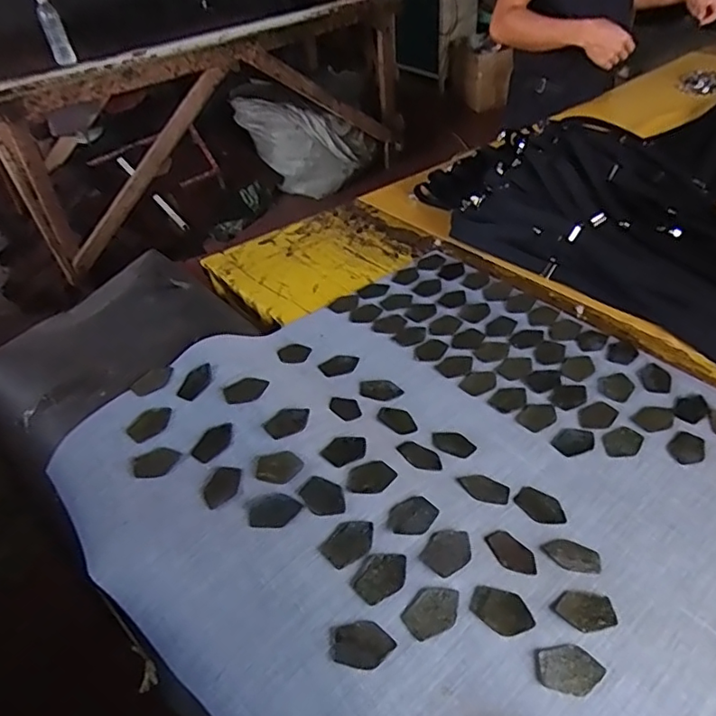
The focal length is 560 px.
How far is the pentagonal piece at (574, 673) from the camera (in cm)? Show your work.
Opposite edges: (535, 669), (605, 669)
Actual size ~ 5.9 cm
Size in the image = 605 - 535 = 70 px
Depth = focal length * actual size / size in the image = 560 * 5.9 / 70 = 47.2 cm
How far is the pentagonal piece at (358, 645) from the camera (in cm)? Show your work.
Opposite edges: (330, 645), (396, 645)
Actual size ~ 5.8 cm
Size in the image = 396 - 330 = 66 px
Depth = focal length * actual size / size in the image = 560 * 5.8 / 66 = 49.2 cm
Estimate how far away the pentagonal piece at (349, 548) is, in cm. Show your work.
Opposite edges: (329, 562), (370, 522)
Actual size ~ 5.6 cm
Size in the image = sqrt((370 - 329)**2 + (562 - 522)**2) = 57 px
Depth = focal length * actual size / size in the image = 560 * 5.6 / 57 = 55.0 cm
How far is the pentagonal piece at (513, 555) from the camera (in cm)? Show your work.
Opposite edges: (487, 535), (535, 574)
Actual size ~ 6.1 cm
Size in the image = sqrt((535 - 487)**2 + (574 - 535)**2) = 62 px
Depth = focal length * actual size / size in the image = 560 * 6.1 / 62 = 55.1 cm
